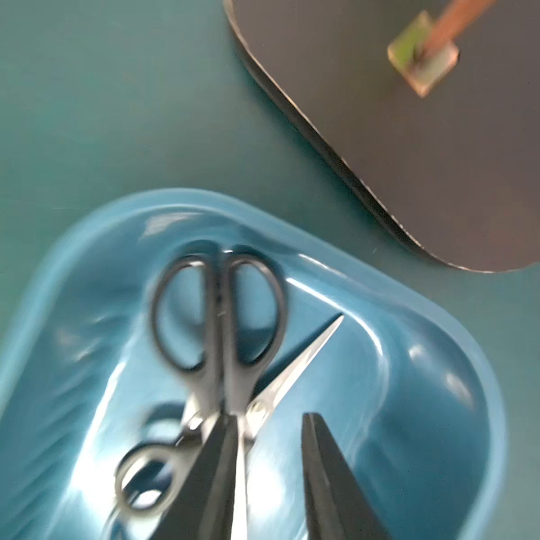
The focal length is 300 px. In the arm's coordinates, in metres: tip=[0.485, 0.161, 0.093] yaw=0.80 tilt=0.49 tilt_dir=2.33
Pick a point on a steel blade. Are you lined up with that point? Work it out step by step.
Steel blade: pixel (297, 364)
Going straight down, the gripper lands at: (256, 380)
Error right in the image ≈ 0.022 m
Error up in the image ≈ 0.003 m
Image right, in the arm's axes = (cos(yaw), sin(yaw)) = (cos(0.80), sin(0.80)) = (0.697, 0.717)
Image up, in the arm's axes = (-sin(yaw), cos(yaw)) = (-0.717, 0.697)
Move = error right × image right + error up × image up = 0.022 × (0.697, 0.717) + 0.003 × (-0.717, 0.697) = (0.013, 0.018) m
New position = tip + move = (0.485, 0.161) + (0.013, 0.018) = (0.498, 0.179) m
Length of the move = √(0.013² + 0.018²) = 0.022 m
Lined up (within 0.02 m)? 0.022 ≥ 0.02, so no
